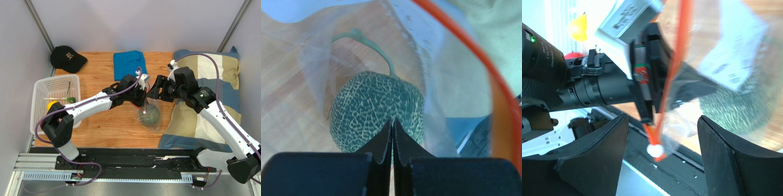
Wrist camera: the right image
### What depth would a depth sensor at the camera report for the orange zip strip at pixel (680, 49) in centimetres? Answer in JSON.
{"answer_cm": 18.6}

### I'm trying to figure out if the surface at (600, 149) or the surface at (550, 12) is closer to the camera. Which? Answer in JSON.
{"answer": "surface at (600, 149)"}

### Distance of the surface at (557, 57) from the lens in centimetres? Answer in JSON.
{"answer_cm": 16.0}

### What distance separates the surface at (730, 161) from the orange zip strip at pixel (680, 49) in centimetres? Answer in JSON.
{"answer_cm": 13.9}

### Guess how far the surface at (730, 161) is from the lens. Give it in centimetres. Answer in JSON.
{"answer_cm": 7.2}

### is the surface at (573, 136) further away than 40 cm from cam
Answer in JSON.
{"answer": true}

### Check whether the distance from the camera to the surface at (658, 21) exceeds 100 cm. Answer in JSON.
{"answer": false}

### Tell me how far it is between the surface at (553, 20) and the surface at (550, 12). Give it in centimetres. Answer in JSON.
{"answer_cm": 2.6}

